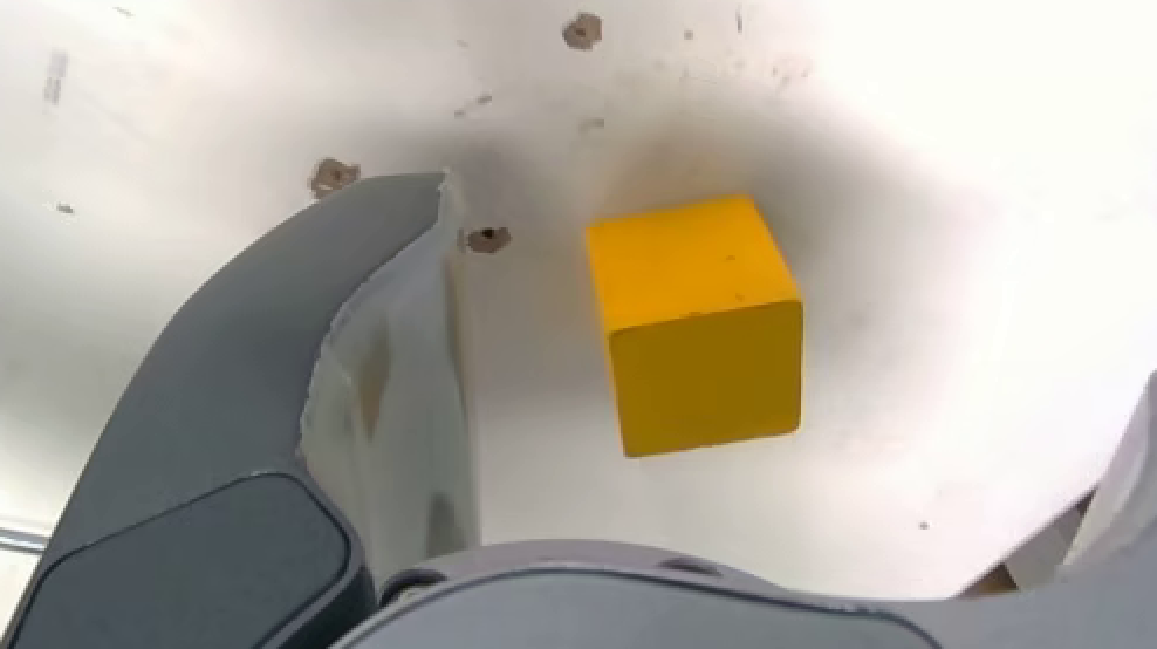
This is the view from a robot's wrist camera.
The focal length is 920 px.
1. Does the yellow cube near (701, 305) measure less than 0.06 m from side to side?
Yes
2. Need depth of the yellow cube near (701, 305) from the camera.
0.186 m
